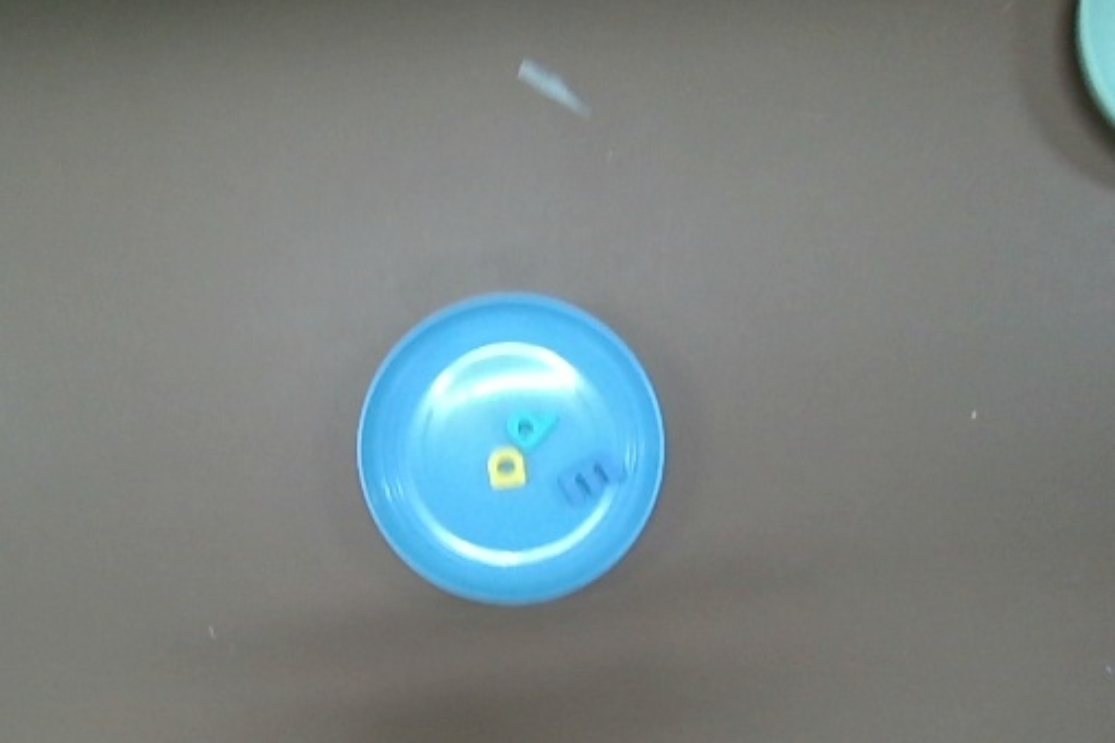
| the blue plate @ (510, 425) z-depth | 557 mm |
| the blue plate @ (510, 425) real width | 197 mm |
